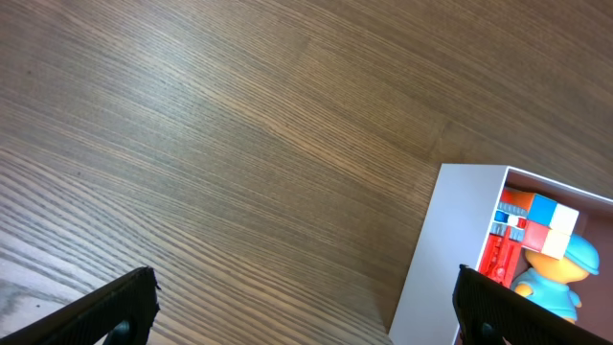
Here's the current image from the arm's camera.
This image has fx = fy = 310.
**Which way, and how far, should the hand shift sideways to be centered on the blue hat seen at (581, 254)? Answer in inches. Just the number. Positive means left.**
-10

**Is the toy seen at (539, 284) to your left, gripper-wise? (Y/N)**
N

**Distance the end effector must still advance to come level with the toy seen at (539, 284)? Answer in inches. Just the number.**
6

**How deep is the blue hat seen at (581, 254) relative to the fingertips, in the gripper's pointing direction? Answer in inches. Just the number.**
6

